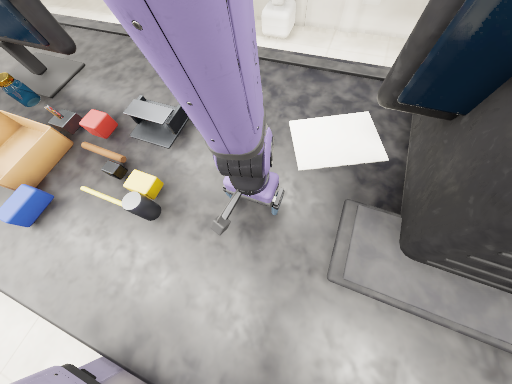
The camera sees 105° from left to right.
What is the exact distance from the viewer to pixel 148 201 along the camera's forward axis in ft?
1.396

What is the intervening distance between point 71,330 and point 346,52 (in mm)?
2416

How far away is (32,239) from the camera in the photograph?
0.470 meters

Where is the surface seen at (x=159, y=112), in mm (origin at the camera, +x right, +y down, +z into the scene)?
(-253, -208, 514)

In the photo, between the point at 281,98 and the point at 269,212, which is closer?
the point at 269,212

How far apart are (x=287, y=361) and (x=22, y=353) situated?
1.585 m

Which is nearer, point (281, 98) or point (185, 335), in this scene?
point (185, 335)

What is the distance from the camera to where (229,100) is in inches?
5.03

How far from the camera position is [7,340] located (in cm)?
107.7

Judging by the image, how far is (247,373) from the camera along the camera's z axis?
33.9 centimetres

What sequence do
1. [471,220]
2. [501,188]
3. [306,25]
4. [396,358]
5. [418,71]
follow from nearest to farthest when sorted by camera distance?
1. [501,188]
2. [471,220]
3. [418,71]
4. [396,358]
5. [306,25]

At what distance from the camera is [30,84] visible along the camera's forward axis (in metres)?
0.692

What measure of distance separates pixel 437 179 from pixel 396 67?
0.195 meters

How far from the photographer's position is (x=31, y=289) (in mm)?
424

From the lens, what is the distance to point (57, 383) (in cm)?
28.5

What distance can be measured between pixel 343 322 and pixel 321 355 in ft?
0.220

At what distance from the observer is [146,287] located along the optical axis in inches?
16.03

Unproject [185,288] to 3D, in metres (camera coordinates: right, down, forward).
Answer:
(-0.144, 0.197, 0.401)

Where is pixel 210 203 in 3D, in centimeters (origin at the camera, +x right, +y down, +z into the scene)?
(-10.9, 2.8, 47.1)

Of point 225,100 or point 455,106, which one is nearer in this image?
point 225,100

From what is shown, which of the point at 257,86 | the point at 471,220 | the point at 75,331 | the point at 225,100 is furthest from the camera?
the point at 75,331

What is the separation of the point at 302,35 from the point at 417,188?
221.4 centimetres

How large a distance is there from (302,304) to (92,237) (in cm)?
49.2
